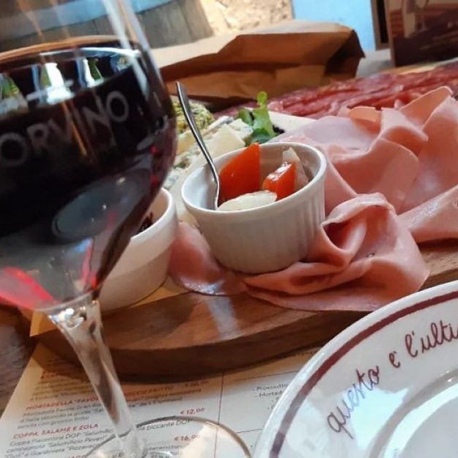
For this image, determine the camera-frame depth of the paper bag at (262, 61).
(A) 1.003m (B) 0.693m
(A) 1.003m
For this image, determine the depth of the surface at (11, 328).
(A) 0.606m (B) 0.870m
(A) 0.606m
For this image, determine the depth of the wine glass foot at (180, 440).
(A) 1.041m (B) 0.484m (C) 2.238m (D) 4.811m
(B) 0.484m
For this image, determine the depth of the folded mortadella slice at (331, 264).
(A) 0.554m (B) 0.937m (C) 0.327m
(A) 0.554m
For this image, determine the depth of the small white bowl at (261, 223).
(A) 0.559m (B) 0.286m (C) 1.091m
(A) 0.559m
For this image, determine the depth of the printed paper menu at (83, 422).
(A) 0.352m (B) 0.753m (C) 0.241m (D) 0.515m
(D) 0.515m
